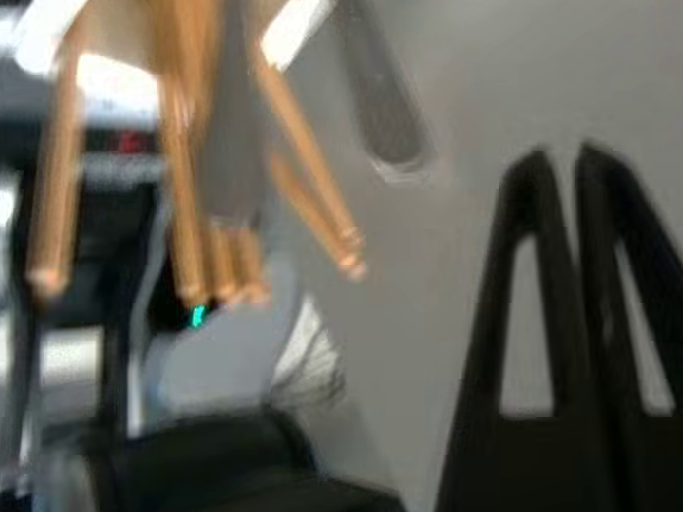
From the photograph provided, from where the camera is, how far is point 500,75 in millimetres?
247

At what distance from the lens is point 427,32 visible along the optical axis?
26.7cm

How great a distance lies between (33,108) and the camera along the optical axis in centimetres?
69.9

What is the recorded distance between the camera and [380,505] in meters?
0.537

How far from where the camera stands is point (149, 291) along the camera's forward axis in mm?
888

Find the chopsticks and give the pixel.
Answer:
(181,164)
